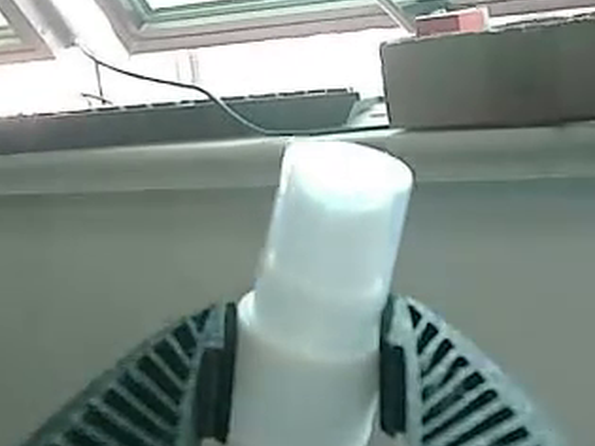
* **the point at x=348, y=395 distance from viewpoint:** 126 mm.
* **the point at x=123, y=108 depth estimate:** 517 mm.
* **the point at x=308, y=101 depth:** 485 mm.
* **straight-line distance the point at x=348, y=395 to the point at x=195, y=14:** 862 mm.
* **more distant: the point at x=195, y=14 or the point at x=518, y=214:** The point at x=195, y=14.
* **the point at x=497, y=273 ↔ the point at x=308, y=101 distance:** 149 mm.
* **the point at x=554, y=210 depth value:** 472 mm.
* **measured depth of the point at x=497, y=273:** 496 mm.
